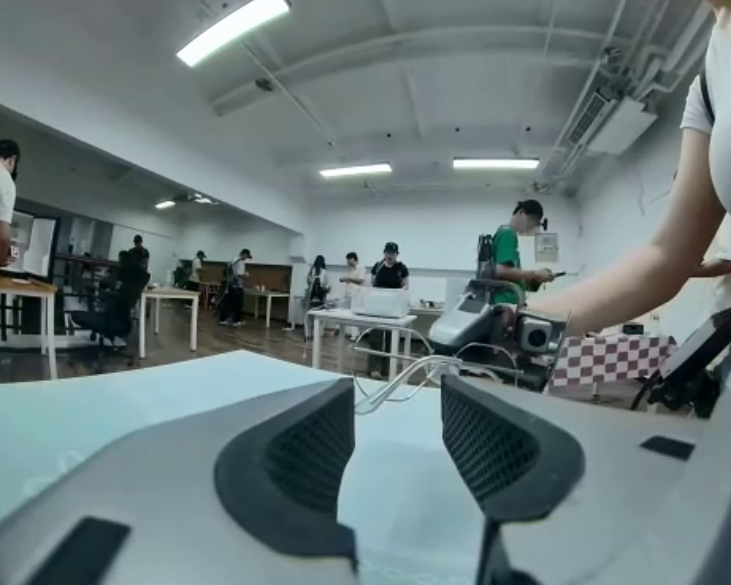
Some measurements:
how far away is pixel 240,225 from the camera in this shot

~537 centimeters

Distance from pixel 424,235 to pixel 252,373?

~427 centimeters

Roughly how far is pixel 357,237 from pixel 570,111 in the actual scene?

~424 centimeters

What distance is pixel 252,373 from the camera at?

~61 centimeters

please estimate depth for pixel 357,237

~487 centimeters

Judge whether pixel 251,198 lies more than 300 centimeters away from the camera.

Yes

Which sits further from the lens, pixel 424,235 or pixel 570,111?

Pixel 424,235

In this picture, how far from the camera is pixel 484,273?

~159 centimeters

